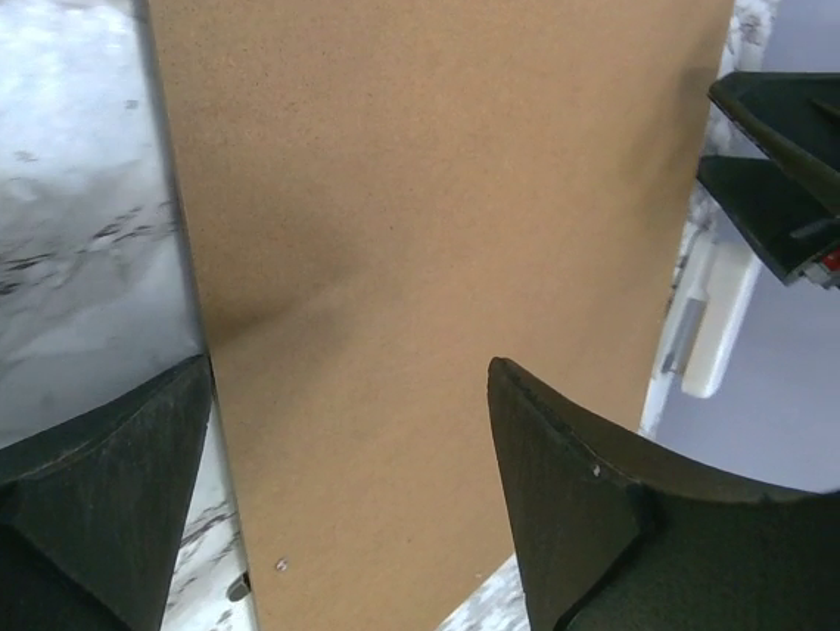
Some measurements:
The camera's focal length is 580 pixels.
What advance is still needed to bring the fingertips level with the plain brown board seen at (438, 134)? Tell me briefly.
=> 7.5 centimeters along the approach axis.
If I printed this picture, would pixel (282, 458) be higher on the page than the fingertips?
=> No.
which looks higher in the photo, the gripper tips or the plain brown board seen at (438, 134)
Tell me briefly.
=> The plain brown board seen at (438, 134) is higher in the photo.
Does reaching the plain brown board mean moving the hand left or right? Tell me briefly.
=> Right!
